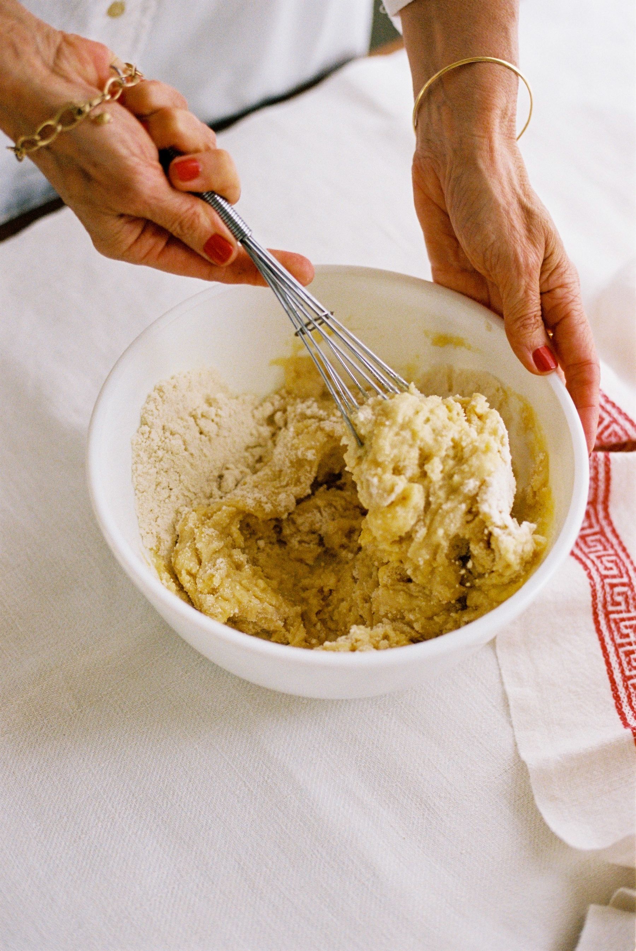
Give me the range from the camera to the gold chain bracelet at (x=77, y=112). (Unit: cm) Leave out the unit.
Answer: 51.5
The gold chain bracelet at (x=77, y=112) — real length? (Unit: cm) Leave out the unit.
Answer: 7.5
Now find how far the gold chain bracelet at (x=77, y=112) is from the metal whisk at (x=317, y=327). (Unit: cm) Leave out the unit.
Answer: 16.2
